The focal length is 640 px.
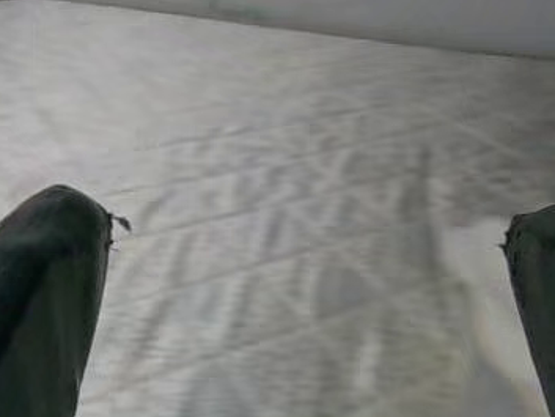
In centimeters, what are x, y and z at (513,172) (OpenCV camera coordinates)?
(32.1, -5.0, 88.1)

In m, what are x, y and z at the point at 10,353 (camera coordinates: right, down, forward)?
(-0.027, 0.014, 0.064)

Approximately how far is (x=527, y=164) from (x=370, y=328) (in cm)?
42.7

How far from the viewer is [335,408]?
528 millimetres

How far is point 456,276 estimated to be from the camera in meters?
0.543

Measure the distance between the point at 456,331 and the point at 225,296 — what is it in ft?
0.734

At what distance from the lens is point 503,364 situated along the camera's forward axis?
1.400ft

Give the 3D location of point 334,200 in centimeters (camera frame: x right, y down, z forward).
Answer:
(6.9, -1.0, 78.9)

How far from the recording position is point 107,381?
529 mm

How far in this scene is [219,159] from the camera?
0.855 m

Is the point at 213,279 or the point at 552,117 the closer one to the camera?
the point at 213,279

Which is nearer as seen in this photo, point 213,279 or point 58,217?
point 58,217

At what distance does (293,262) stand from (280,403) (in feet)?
0.612

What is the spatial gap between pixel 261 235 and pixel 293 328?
0.147 metres

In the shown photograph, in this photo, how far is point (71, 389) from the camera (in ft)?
0.283

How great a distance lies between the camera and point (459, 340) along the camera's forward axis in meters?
0.605

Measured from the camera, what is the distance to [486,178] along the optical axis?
2.823 feet

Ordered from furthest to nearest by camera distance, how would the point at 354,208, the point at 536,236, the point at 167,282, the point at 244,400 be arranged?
the point at 354,208, the point at 167,282, the point at 244,400, the point at 536,236

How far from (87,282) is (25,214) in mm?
13

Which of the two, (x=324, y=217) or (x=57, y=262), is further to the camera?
(x=324, y=217)

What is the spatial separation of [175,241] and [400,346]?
0.860 feet

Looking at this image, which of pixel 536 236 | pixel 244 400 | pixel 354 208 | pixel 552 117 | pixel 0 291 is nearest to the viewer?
pixel 0 291

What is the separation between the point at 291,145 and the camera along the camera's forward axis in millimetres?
899
